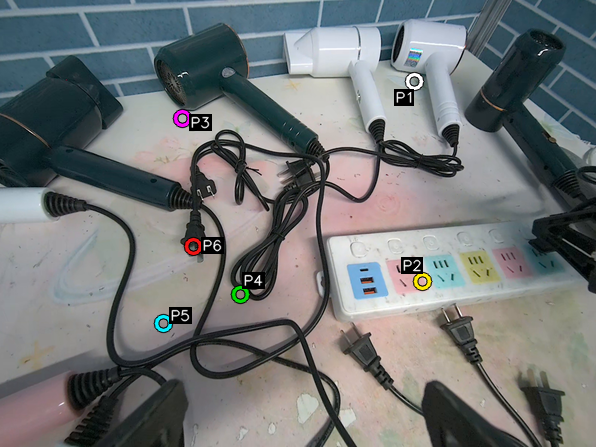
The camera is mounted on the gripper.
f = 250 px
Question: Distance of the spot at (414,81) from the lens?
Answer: 47.8 centimeters

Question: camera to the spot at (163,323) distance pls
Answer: 22.8 centimeters

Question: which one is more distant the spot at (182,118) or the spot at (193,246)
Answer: The spot at (182,118)

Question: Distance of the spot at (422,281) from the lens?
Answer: 23.6 centimeters

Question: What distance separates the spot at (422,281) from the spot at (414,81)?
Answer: 40.0 centimeters

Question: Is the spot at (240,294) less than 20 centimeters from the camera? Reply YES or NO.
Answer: NO

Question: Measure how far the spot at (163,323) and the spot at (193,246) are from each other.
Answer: 6.9 centimeters

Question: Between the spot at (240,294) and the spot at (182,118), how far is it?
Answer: 25.7 centimeters

